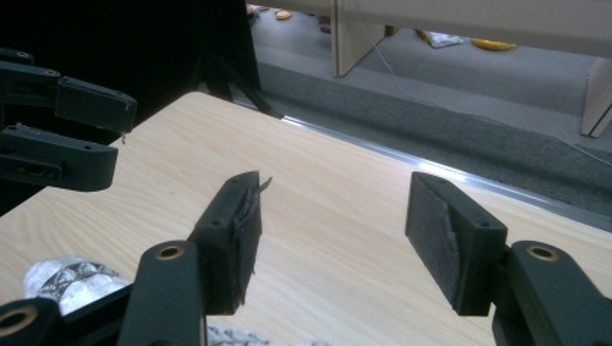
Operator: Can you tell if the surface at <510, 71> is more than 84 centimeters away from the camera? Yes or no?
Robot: Yes
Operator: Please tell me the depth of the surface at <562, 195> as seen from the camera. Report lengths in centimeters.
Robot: Its depth is about 109.5 centimeters.
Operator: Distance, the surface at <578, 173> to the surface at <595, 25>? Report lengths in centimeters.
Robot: About 51.4 centimeters.
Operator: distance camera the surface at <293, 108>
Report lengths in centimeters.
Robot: Maybe 165.0 centimeters.
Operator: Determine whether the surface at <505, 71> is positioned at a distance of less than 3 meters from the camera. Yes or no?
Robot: Yes
